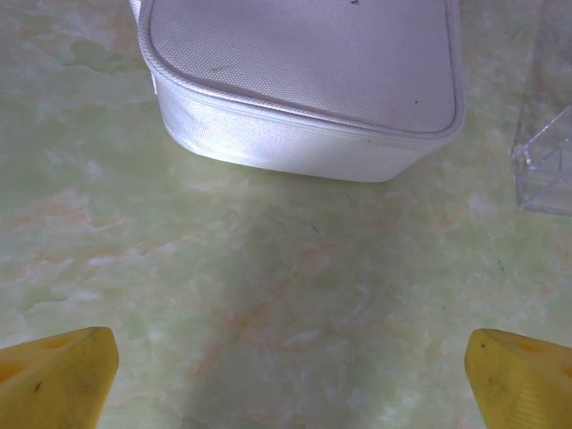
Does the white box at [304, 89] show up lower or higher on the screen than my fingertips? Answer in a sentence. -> The white box at [304, 89] is higher in the frame.
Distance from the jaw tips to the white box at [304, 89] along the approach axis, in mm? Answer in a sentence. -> For the fingertips to be even with the white box at [304, 89], the arm must advance 162 mm.
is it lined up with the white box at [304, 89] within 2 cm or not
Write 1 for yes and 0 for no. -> 0
